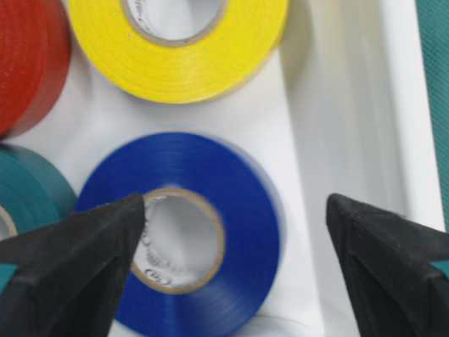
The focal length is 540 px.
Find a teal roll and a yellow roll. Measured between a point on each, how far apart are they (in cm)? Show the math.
Teal roll: pixel (8, 176), depth ≈ 19.4 cm
Yellow roll: pixel (198, 68), depth ≈ 17.6 cm
Gap in the image plane ≈ 7.7 cm
Depth gap = 19.4 - 17.6 = 1.8 cm
Distance = √(gap in the image plane² + depth gap²) = √(7.7² + 1.8²) = 7.9 cm
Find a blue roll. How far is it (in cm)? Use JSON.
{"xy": [192, 163], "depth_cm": 17.9}
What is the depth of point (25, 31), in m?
0.18
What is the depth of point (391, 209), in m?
0.19
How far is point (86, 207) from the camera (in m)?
0.19
